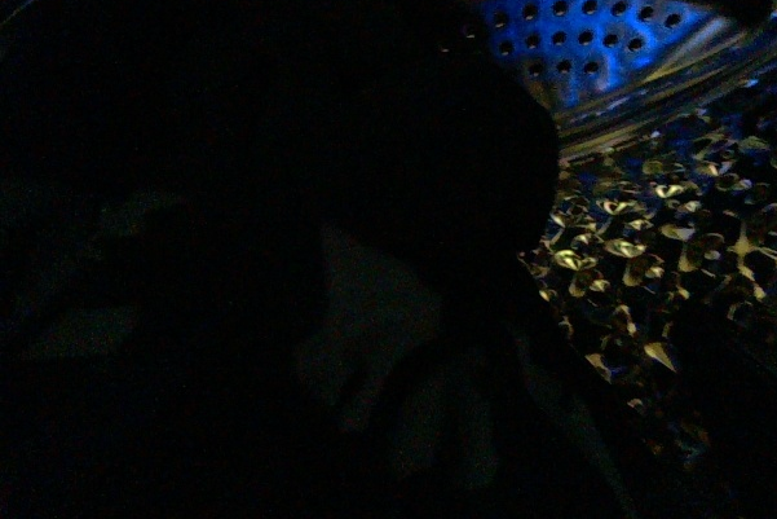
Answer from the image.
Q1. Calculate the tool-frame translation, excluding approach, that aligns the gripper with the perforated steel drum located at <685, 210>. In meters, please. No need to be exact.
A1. 0.15 right, 0.08 down

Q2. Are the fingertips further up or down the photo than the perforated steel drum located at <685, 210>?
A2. down

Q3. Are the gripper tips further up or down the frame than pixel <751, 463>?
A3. up

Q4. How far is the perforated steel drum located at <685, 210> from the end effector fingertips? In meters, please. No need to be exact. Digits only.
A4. 0.25

